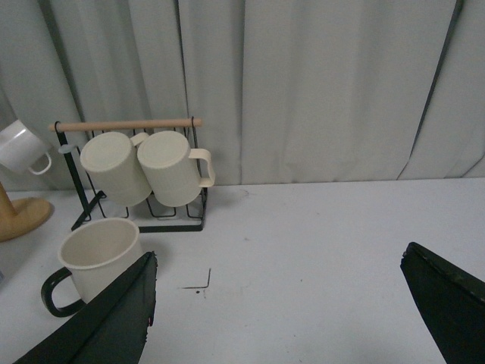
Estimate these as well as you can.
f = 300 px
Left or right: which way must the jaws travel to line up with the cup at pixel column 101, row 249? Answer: Left
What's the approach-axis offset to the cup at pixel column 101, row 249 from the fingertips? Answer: ~24.3 centimetres
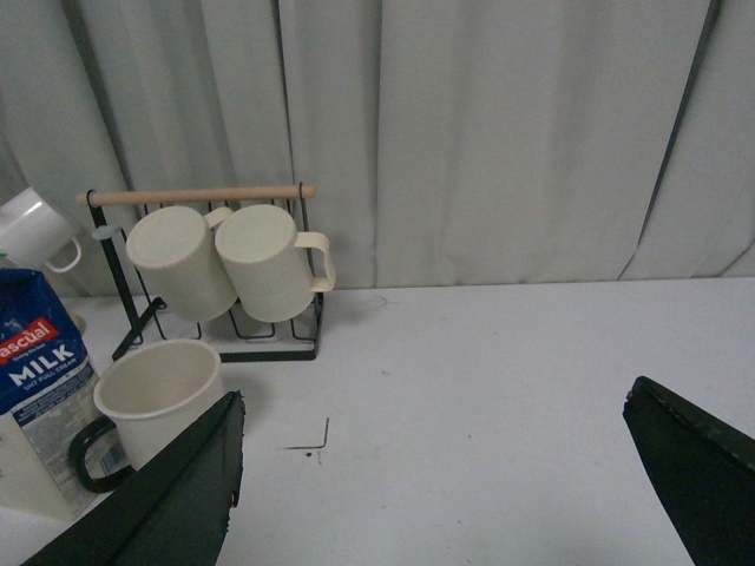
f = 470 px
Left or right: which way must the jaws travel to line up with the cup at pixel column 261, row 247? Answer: Left
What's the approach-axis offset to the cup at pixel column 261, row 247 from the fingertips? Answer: ~31.8 centimetres
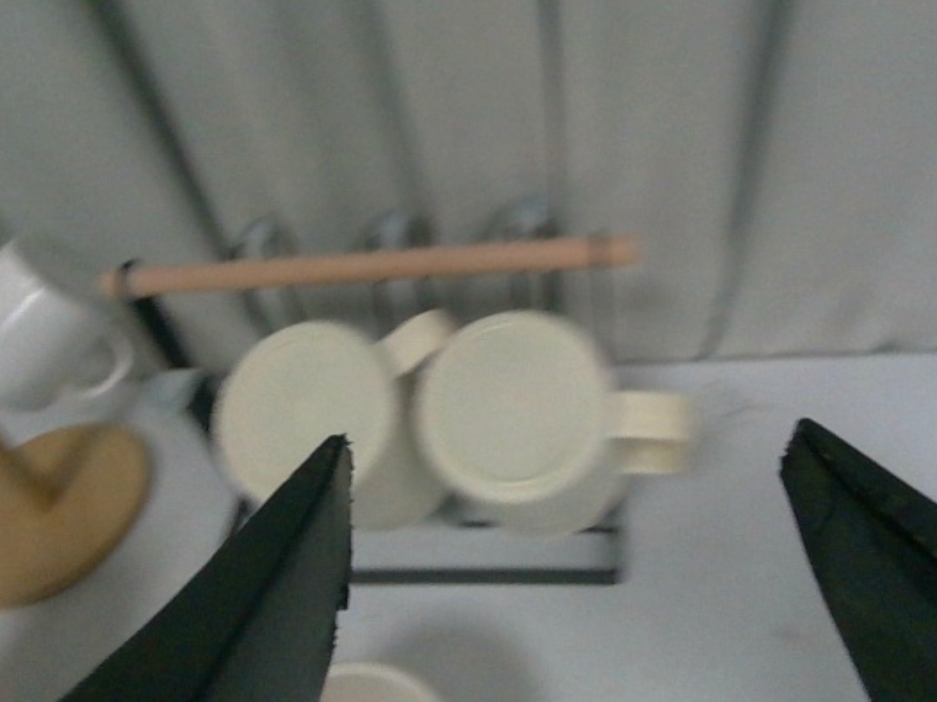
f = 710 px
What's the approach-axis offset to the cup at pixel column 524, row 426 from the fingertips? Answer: ~11.8 centimetres
